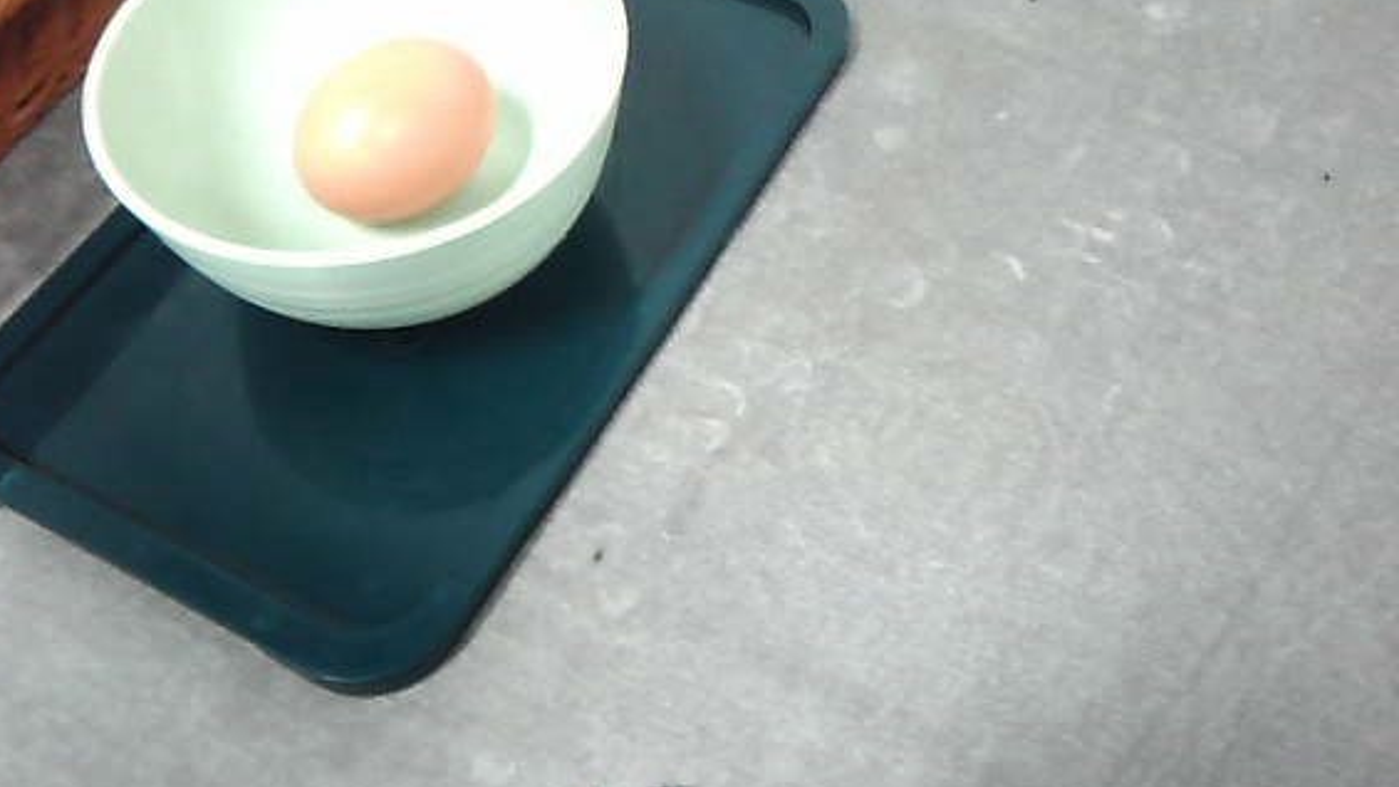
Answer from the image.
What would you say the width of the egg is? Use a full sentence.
Width-wise, the egg comes in at 2.2 inches.

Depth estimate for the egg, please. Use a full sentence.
By my estimate, the egg is 11.4 inches from the camera.

